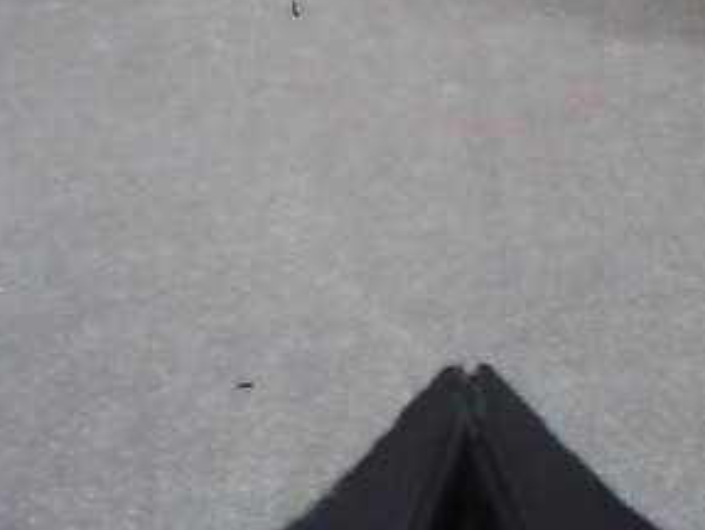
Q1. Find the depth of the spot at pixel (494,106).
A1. Approx. 16 inches

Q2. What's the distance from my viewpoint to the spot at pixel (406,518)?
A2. Approx. 4 inches

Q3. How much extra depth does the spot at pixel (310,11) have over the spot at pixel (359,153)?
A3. Approx. 4 inches

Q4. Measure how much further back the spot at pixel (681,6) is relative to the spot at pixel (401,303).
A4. Approx. 5 inches

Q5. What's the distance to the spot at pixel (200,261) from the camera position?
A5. Approx. 14 inches

